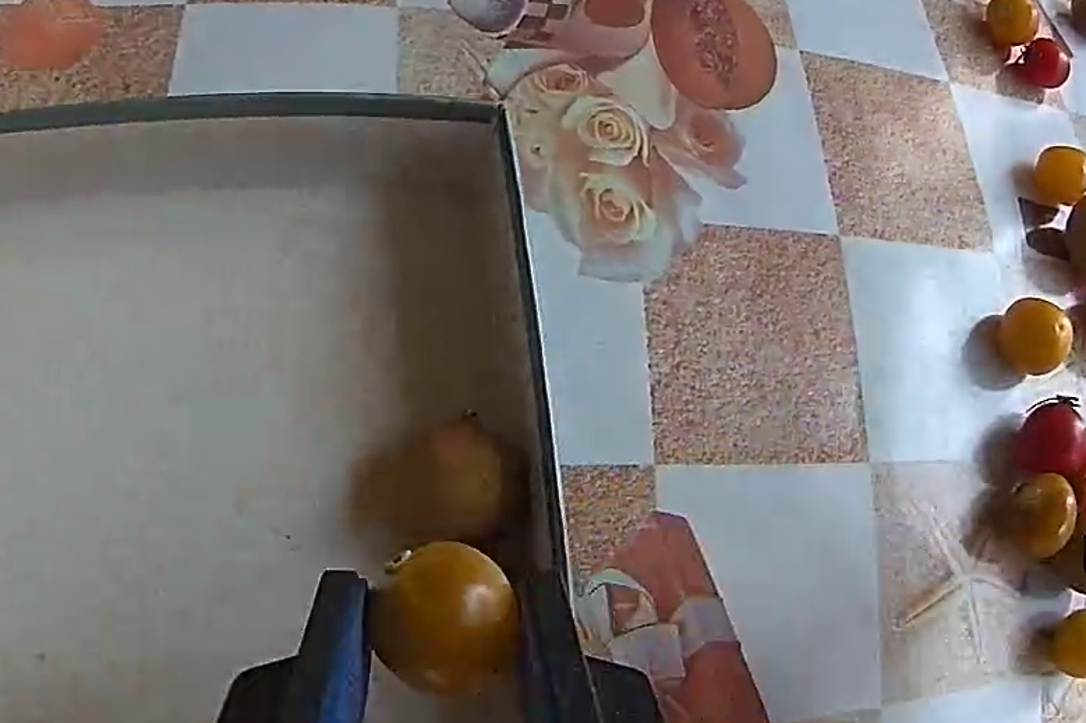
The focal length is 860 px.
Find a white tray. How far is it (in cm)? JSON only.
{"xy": [20, 408], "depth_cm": 18.5}
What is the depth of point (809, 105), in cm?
24.0
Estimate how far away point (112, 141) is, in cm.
18.3
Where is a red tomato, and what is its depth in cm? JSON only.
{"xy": [1050, 439], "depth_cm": 20.2}
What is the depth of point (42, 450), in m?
0.18
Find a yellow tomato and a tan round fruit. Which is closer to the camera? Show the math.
Yellow tomato: pixel (1035, 333), depth ≈ 21.0 cm
Tan round fruit: pixel (446, 616), depth ≈ 11.4 cm
Depths: 11.4 < 21.0
Closer to the camera: tan round fruit
